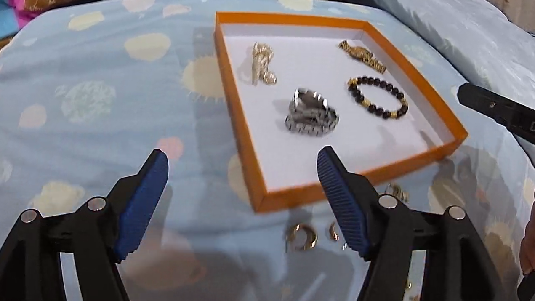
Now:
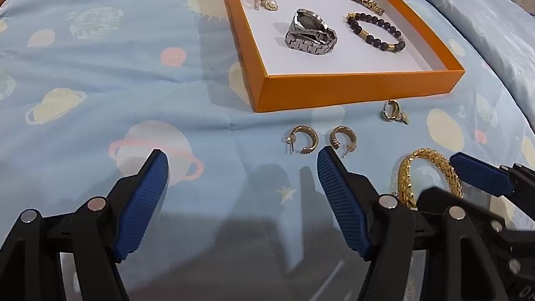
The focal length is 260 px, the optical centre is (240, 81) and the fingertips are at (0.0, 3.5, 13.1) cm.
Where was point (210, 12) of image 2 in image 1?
[206, 91]
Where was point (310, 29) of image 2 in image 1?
[311, 109]
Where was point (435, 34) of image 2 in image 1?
[437, 94]
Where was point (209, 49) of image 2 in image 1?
[207, 138]
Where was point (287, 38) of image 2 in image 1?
[287, 122]
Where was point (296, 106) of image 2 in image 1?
[296, 203]
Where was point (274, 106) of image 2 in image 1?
[274, 207]
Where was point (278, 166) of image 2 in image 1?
[277, 264]
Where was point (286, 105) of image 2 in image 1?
[285, 204]
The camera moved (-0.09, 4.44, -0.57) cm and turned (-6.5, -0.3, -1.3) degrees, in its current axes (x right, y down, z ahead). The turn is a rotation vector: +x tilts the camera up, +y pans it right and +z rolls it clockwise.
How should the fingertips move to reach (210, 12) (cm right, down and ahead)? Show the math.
In image 1: (206, 91)
Lens distortion: small
With the camera's turn undone = (206, 91) rotated by (6.5, 0.3, 1.3) degrees = (207, 61)
Shift in y = 61 - 12 = 49 px
Pixels from centre = 61 - 81 = -20 px
Depth = (focal length × move down - pixels from centre × move ahead) / shift = (260 × 4.44 - (-20) × (-0.57)) / 49 = (1154.4 - 11.4) / 49 = 1143 / 49 = 23.3 cm
Right of the camera ≈ -2.8 cm
Down from the camera ≈ -6.4 cm
Offset = (right, down, depth) - fingertips = (-2.8, -6.4, 23.3) - (0.0, 3.5, 13.1) = (-2.8, -9.9, 10.2) cm
Between the fingers? no
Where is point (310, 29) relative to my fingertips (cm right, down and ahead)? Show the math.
In image 1: (311, 109)
Lens distortion: small
With the camera's turn undone = (311, 109) rotated by (6.5, 0.3, 1.3) degrees = (312, 81)
Shift in y = 81 - 29 = 52 px
Pixels from centre = 81 - 81 = 0 px
Depth = (focal length × move down - pixels from centre × move ahead) / shift = (260 × 4.44 - 0 × (-0.57)) / 52 = (1154.4 - 0) / 52 = 1154.4 / 52 = 22.2 cm
Right of the camera ≈ 6.2 cm
Down from the camera ≈ -4.6 cm
Offset = (right, down, depth) - fingertips = (6.2, -4.6, 22.2) - (0.0, 3.5, 13.1) = (6.2, -8.1, 9.1) cm
Between the fingers? no
